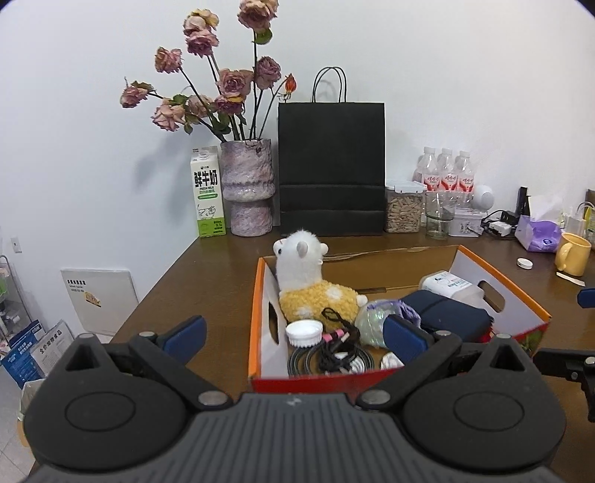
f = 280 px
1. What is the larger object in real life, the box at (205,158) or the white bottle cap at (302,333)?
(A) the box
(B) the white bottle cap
A
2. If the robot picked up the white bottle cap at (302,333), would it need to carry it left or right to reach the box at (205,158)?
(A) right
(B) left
B
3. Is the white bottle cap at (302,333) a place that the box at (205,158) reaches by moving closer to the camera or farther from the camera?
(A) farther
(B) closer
B
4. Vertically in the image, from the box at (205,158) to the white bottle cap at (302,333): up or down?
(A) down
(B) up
A
